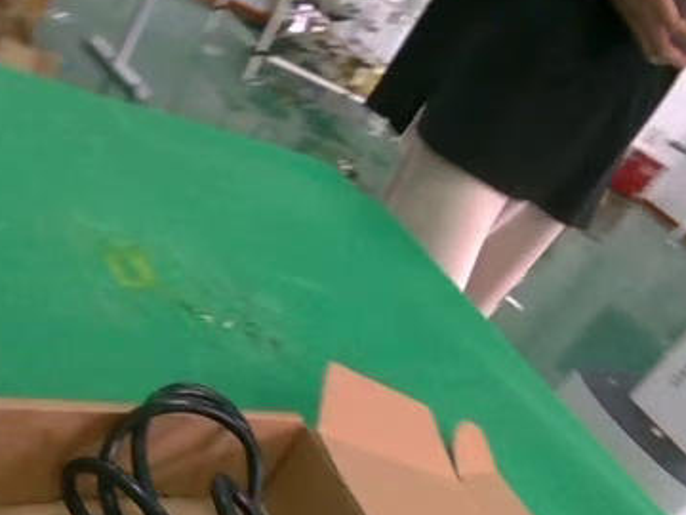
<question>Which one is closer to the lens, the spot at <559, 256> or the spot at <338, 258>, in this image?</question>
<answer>The spot at <338, 258>.</answer>
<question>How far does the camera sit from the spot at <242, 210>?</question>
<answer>69.5 cm.</answer>
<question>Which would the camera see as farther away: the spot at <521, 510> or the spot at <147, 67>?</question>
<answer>The spot at <147, 67>.</answer>
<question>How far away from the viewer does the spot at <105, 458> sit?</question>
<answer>29.7 cm.</answer>
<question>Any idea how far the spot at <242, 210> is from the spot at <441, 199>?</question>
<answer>33.8 cm.</answer>
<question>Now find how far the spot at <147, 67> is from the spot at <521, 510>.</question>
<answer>330.1 cm.</answer>
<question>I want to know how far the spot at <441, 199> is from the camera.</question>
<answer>95.4 cm.</answer>
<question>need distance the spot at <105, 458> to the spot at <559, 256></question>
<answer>430.1 cm.</answer>
